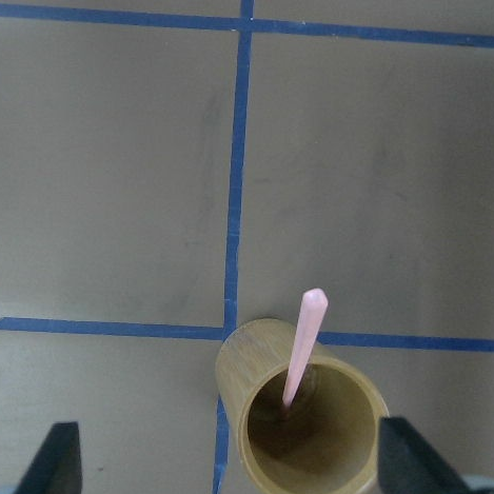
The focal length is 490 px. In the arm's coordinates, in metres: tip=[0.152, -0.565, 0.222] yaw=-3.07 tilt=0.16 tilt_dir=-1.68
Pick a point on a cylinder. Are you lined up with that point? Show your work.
Cylinder: at (312, 457)
Going straight down, the gripper lands at: (198, 341)
Gap right in the image ≈ 0.066 m
Gap up in the image ≈ -0.063 m
Image right, in the arm's axes = (cos(yaw), sin(yaw)) = (cos(-3.07), sin(-3.07)) = (-0.997, -0.072)
Image up, in the arm's axes = (-sin(yaw), cos(yaw)) = (0.072, -0.997)
Move = gap right * image right + gap up * image up = 0.066 * (-0.997, -0.072) + (-0.063) * (0.072, -0.997) = (-0.070, 0.058) m
Target = tip + move = (0.152, -0.565) + (-0.070, 0.058) = (0.082, -0.507) m
Length of the move = sqrt((-0.070)^2 + 0.058^2) = 0.091 m
Lined up (within 0.02 m)? 0.091 >= 0.02, so no
